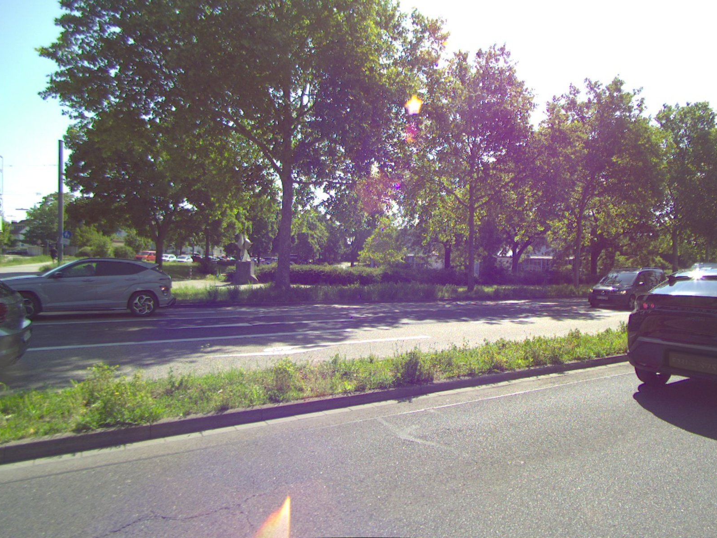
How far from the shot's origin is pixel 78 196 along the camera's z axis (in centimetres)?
3108

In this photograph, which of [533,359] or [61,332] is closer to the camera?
[533,359]

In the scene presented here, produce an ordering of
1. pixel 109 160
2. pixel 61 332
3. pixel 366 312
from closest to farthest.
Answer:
pixel 61 332, pixel 366 312, pixel 109 160

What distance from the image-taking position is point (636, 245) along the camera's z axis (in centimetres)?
5305

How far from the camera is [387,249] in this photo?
67211 millimetres

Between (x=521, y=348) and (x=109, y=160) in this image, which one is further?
(x=109, y=160)

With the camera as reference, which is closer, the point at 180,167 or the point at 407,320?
the point at 407,320

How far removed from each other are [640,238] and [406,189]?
43046 mm

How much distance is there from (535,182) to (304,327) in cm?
1805

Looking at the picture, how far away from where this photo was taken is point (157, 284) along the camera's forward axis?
40.7 feet

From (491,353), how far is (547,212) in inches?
1035

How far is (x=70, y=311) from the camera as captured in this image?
1183 centimetres

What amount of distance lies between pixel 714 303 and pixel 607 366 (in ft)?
4.27

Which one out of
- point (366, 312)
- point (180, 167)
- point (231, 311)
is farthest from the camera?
point (180, 167)

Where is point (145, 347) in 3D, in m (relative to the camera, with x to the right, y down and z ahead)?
(-3.61, 1.27, 7.54)

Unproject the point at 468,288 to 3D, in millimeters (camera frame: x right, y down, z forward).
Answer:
(6438, 1107, 25588)

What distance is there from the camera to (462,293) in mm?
22649

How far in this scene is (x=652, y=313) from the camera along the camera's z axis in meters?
4.76

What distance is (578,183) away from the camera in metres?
36.2

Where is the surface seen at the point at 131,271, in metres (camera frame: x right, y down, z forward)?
(-6.25, 0.05, 12.22)

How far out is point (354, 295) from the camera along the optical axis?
761 inches

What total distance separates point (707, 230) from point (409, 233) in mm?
34675

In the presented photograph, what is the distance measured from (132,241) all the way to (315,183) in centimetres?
5335
